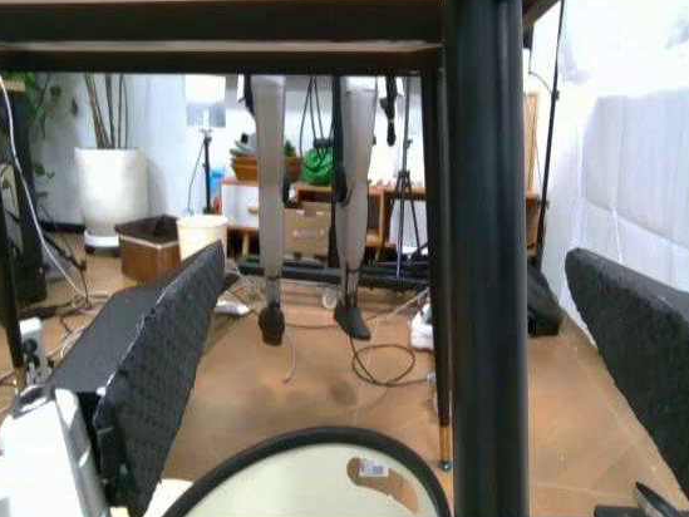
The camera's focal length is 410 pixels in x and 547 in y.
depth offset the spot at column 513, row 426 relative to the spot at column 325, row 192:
-2.05 meters
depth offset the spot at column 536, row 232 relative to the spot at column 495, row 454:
1.83 meters
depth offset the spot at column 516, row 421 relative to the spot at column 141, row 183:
-2.36 meters
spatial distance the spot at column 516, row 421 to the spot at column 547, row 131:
2.05 meters
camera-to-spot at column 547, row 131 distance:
2.00 meters
